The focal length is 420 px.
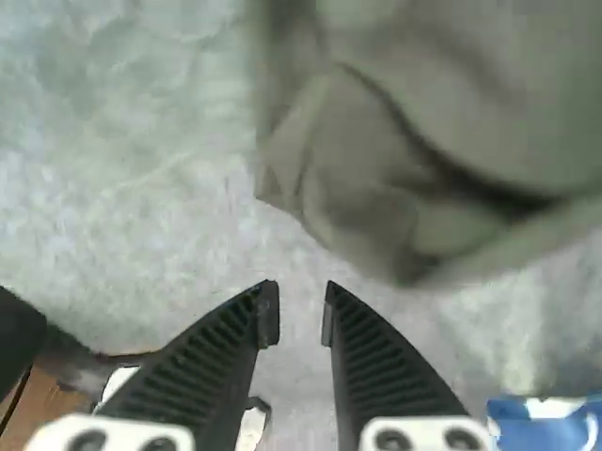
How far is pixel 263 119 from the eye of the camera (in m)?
0.177

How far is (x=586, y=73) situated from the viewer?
0.160m

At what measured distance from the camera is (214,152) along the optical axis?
18.6 cm

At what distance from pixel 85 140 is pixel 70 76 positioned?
27 mm

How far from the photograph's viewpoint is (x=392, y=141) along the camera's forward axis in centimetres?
17.8

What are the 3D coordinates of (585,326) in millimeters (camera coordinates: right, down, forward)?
(145, 53, 224)

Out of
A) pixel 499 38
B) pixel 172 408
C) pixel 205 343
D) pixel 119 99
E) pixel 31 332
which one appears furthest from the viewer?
pixel 31 332

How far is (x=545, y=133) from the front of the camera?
173 mm

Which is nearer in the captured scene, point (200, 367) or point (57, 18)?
point (200, 367)

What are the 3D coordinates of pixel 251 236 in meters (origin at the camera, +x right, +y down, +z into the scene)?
(-0.029, 0.005, 0.207)

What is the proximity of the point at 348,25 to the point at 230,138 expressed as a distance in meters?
0.065

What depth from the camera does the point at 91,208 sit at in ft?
0.671

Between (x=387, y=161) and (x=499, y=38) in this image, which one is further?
(x=387, y=161)

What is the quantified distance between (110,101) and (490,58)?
15.2 centimetres

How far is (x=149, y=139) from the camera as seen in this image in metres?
0.185

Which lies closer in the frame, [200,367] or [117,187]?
[200,367]

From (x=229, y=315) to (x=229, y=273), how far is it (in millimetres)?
109

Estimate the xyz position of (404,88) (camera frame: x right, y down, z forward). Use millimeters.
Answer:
(37, -54, 167)

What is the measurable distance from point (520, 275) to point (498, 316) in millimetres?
27

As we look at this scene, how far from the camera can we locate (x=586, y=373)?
0.796ft

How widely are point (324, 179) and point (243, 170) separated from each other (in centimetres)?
3.6

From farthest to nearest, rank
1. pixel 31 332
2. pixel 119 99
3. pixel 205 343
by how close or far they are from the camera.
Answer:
pixel 31 332 > pixel 119 99 > pixel 205 343

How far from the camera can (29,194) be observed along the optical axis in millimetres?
203
